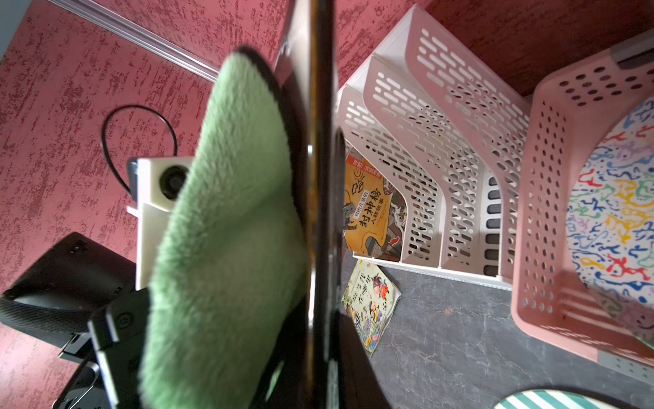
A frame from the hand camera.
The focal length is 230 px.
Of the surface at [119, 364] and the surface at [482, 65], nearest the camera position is the surface at [119, 364].
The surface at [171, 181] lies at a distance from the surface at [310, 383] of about 13.7 centimetres.
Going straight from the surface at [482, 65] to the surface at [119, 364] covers 44.8 centimetres.
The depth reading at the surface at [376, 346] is 52.5 centimetres.
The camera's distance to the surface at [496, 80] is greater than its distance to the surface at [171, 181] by 17.1 centimetres.
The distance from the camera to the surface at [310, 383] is 7.2 centimetres.
